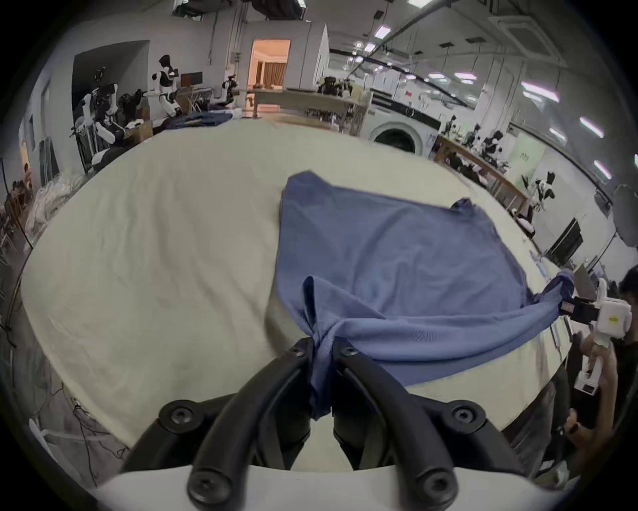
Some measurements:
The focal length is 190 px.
Q1. Is the point at (428, 252) nearer to the camera than the point at (223, 294), or the other way round?
A1. the point at (223, 294)

Q2. Of the point at (323, 191) and the point at (288, 96), which lies nearer to the camera?
A2. the point at (323, 191)

Q3. Camera-to-point at (294, 219) range in cm?
A3. ~27.4 cm

Q4. Depth reading at the point at (163, 199) in cm?
A4. ~25.6 cm

Q5. What's the range from the camera to the point at (178, 227) in cm?
A5. ~22.5 cm

Q6. Judging from the image, how far is the point at (294, 219) from the point at (288, 96) in cm?
A6. ~136.3 cm

